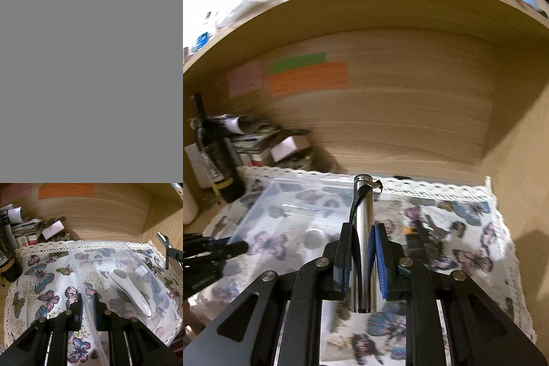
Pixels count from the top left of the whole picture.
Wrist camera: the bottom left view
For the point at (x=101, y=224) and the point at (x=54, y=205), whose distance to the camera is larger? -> the point at (x=101, y=224)
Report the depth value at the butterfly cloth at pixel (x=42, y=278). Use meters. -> 0.193m
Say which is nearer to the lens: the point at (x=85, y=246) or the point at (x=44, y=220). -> the point at (x=85, y=246)
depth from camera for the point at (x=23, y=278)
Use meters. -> 0.181m
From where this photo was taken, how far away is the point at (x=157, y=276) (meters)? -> 0.259m
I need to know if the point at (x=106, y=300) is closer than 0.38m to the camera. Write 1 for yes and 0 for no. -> 1
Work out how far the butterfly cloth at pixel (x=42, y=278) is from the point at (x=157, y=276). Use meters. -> 0.377m
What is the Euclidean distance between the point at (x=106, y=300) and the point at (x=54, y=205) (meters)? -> 0.349m
